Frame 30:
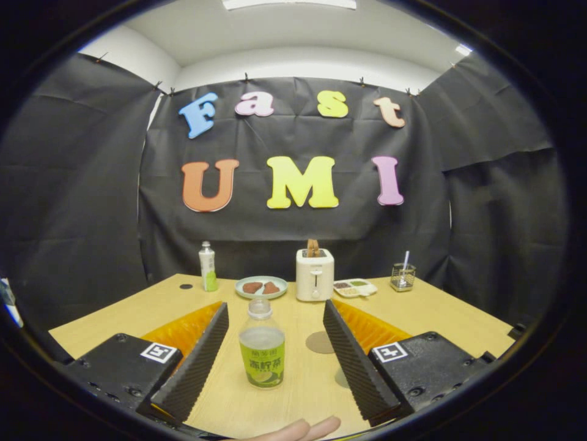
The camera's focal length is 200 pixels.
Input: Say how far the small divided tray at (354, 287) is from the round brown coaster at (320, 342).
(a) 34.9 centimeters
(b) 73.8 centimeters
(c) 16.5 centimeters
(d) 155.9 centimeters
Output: (a)
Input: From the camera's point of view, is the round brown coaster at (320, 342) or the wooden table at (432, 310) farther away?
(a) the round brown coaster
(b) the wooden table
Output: (b)
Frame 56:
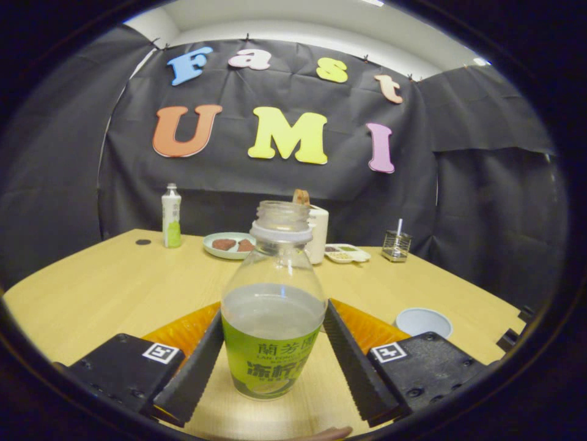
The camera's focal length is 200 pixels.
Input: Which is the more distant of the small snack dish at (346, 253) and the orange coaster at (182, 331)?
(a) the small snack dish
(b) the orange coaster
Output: (a)
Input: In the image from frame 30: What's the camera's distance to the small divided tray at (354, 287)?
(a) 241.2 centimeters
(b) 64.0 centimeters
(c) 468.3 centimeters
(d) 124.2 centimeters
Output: (b)
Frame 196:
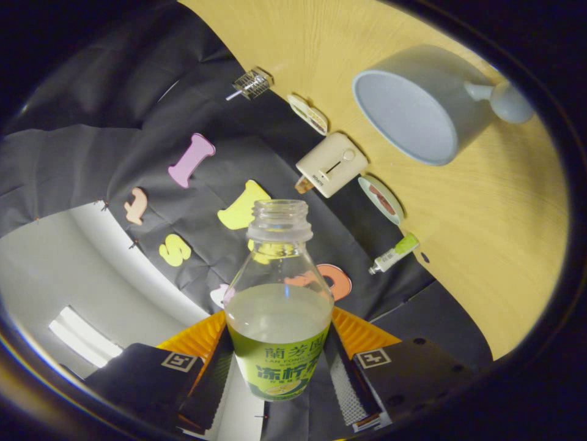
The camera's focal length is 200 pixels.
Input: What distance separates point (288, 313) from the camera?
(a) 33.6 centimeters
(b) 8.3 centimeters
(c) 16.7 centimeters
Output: (b)
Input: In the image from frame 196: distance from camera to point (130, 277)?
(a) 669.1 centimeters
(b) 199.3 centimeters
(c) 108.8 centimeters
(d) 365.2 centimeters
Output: (c)
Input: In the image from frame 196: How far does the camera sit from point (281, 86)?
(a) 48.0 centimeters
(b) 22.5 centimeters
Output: (a)
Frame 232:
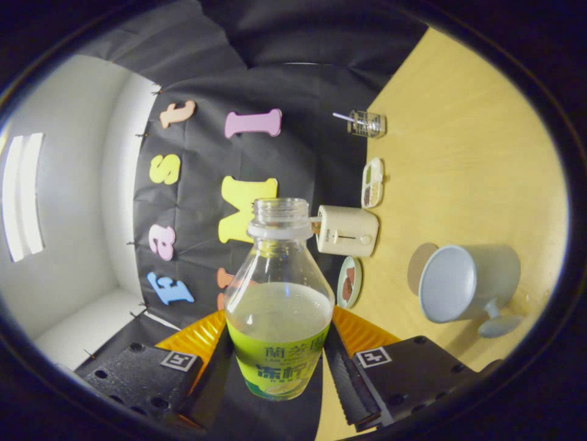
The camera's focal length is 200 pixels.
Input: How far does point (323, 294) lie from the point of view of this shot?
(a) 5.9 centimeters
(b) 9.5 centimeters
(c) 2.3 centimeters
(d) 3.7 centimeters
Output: (b)
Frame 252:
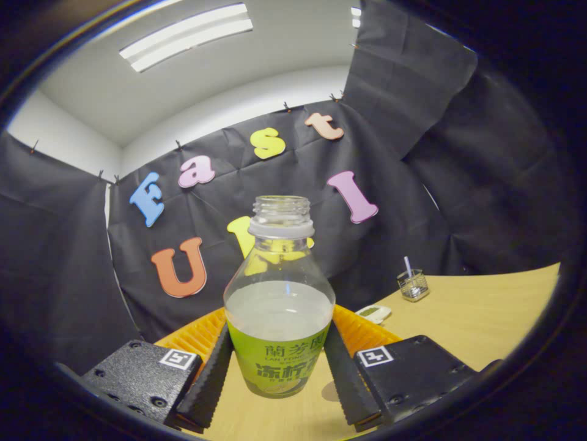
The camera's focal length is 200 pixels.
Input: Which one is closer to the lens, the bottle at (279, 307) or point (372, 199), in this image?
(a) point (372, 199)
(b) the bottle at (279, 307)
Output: (b)
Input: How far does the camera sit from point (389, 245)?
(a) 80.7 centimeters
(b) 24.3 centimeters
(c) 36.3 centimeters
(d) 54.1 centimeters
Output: (a)
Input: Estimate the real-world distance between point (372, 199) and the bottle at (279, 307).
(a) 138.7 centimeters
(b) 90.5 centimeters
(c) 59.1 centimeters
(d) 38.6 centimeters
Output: (b)
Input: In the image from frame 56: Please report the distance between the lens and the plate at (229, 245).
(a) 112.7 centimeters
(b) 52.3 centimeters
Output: (b)
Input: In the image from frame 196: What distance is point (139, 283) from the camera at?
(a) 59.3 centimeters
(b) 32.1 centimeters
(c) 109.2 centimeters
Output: (c)
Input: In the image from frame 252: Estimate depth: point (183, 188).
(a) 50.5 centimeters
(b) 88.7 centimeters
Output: (b)
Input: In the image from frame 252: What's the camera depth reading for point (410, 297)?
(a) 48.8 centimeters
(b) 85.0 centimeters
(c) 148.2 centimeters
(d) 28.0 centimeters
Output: (a)
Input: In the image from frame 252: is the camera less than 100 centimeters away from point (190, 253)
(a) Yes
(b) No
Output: (a)
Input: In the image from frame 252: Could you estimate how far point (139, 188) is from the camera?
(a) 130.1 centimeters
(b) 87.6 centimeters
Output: (b)
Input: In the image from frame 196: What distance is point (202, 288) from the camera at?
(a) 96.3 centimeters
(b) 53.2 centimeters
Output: (a)
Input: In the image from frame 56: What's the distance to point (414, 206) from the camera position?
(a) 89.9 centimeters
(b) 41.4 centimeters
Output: (a)
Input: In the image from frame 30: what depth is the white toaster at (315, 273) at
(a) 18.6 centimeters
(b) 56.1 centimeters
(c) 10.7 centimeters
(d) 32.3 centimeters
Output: (b)
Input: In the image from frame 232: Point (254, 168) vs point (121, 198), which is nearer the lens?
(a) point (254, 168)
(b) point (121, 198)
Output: (a)
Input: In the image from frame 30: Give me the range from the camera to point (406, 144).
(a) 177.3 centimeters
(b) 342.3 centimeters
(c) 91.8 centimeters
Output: (c)
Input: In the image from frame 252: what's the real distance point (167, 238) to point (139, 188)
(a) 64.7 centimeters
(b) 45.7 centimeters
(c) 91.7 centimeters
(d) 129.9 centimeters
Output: (b)
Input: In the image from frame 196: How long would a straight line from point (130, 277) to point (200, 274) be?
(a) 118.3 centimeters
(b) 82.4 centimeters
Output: (b)
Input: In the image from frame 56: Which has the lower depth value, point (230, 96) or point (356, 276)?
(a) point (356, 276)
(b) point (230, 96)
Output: (a)
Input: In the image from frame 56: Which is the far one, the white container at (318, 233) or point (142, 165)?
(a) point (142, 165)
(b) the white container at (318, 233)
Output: (a)
